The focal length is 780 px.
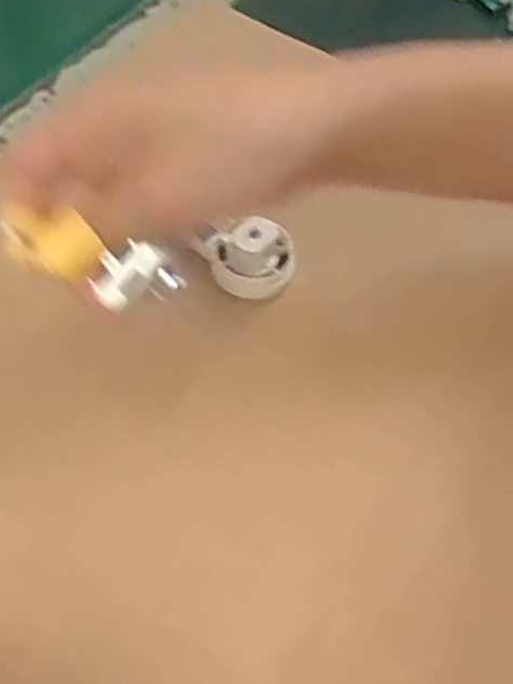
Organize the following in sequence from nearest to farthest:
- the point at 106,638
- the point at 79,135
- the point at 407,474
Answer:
the point at 79,135
the point at 106,638
the point at 407,474

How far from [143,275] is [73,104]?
0.06 m

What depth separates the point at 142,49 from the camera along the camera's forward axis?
0.49 meters

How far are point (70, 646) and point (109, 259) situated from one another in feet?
0.59

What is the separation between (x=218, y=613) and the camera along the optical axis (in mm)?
349

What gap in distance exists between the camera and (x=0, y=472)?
0.35 metres

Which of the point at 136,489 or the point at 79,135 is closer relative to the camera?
the point at 79,135

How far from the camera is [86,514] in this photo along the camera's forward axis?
354mm

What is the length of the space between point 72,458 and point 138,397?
0.131 ft

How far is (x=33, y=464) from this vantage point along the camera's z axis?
1.162 ft

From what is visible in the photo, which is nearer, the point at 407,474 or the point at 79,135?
the point at 79,135

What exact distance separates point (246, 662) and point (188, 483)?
3.25 inches

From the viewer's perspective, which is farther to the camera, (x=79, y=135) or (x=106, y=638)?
(x=106, y=638)

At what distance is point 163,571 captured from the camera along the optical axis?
0.35 metres

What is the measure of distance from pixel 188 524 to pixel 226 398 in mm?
61

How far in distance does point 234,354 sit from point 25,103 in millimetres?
205

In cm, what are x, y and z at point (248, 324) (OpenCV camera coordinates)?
(-0.3, -0.8, 38.1)

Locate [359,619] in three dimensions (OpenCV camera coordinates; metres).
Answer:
(0.047, 0.125, 0.348)

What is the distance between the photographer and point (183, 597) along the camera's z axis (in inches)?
13.76

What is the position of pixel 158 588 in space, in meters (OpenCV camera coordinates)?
(-0.043, 0.110, 0.349)

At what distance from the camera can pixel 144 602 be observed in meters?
0.35

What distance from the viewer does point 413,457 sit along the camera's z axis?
378 millimetres

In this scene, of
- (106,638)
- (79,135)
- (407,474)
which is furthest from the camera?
(407,474)
